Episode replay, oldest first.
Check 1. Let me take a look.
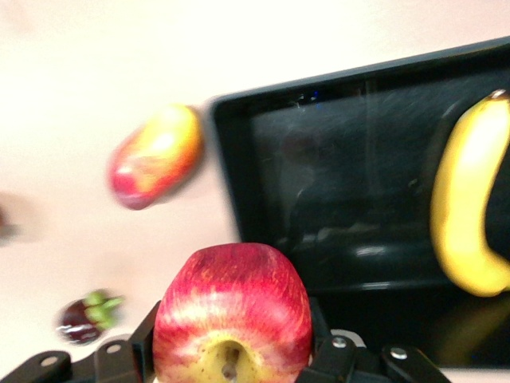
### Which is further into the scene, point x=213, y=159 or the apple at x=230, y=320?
point x=213, y=159

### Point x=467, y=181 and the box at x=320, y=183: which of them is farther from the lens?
the box at x=320, y=183

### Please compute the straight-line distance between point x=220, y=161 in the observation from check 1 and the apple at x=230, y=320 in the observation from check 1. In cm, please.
about 13.3 centimetres

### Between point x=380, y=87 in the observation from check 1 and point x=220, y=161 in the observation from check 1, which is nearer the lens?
point x=220, y=161 in the observation from check 1

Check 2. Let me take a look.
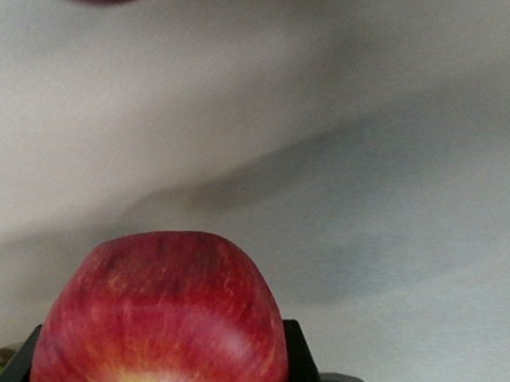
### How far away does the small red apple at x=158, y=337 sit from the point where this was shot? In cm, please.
about 11.7 centimetres

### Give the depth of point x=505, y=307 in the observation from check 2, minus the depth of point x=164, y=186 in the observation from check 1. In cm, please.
-7.8 centimetres

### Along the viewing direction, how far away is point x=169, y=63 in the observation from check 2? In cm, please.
about 14.9 centimetres

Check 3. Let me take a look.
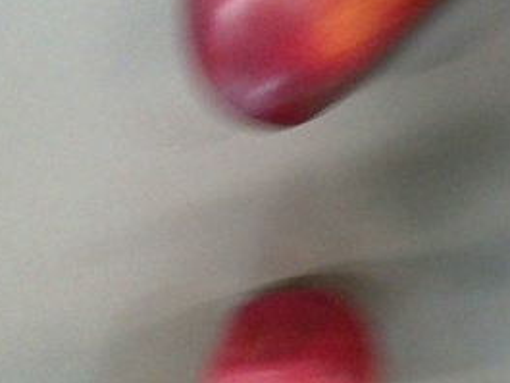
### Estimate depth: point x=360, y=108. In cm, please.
about 27.1 centimetres

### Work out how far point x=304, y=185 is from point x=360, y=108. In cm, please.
about 3.9 centimetres

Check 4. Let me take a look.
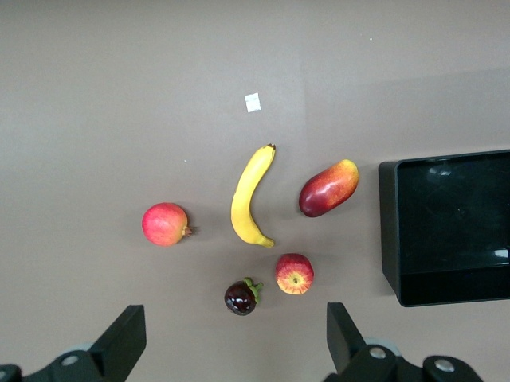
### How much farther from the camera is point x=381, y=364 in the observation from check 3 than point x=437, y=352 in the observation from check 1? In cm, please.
7.2 centimetres

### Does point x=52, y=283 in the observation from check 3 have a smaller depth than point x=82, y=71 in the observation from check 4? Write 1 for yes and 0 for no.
1

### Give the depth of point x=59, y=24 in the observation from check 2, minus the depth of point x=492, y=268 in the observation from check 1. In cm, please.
-14.4 centimetres

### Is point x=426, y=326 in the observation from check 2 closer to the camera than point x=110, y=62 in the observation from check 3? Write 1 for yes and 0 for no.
1

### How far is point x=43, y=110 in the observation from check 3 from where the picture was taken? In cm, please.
about 29.2 centimetres

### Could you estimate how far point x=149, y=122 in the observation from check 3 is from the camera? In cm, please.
about 28.8 centimetres

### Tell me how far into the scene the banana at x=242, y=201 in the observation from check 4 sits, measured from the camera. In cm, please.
about 54.6 centimetres

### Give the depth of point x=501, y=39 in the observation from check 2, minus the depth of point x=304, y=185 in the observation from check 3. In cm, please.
-13.7 centimetres

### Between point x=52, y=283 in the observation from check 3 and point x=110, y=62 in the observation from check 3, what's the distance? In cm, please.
about 10.4 centimetres

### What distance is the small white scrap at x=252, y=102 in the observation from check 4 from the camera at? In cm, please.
about 54.7 centimetres

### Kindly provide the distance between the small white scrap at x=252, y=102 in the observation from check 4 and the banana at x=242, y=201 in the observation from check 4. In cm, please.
about 17.4 centimetres

